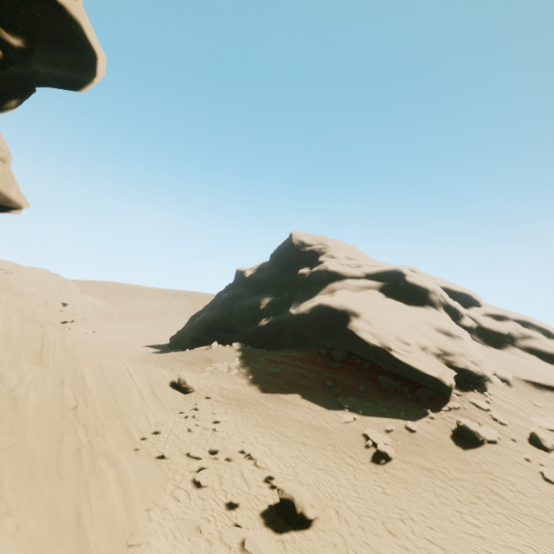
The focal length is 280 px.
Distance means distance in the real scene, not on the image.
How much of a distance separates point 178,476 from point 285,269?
33374 mm

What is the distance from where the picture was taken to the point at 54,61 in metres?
6.95

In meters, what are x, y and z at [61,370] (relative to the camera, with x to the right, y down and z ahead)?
(-11.11, 4.85, 14.30)

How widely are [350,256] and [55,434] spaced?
36659 millimetres

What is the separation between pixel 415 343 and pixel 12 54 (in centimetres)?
2453

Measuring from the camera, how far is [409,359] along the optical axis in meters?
19.2

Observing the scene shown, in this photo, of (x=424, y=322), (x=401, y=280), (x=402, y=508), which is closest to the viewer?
(x=402, y=508)

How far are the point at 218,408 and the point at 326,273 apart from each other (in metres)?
21.1

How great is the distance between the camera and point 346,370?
884 inches

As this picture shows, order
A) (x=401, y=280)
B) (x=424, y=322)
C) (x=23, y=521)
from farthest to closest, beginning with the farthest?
(x=401, y=280) → (x=424, y=322) → (x=23, y=521)

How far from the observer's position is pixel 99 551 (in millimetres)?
6695

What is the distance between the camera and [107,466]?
9.67 metres

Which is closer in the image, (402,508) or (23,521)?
(23,521)

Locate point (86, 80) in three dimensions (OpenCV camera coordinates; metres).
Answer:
(-5.33, -5.47, 7.73)

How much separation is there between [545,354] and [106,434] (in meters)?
38.7

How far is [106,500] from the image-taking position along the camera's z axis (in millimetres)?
8148

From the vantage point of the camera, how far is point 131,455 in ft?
36.1

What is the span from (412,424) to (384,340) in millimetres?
6181

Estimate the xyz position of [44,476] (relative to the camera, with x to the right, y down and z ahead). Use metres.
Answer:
(-6.30, 5.41, 7.51)

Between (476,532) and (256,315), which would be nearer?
(476,532)

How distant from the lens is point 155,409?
54.4 feet

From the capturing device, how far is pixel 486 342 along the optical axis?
94.6 feet

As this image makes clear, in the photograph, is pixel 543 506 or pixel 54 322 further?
pixel 54 322
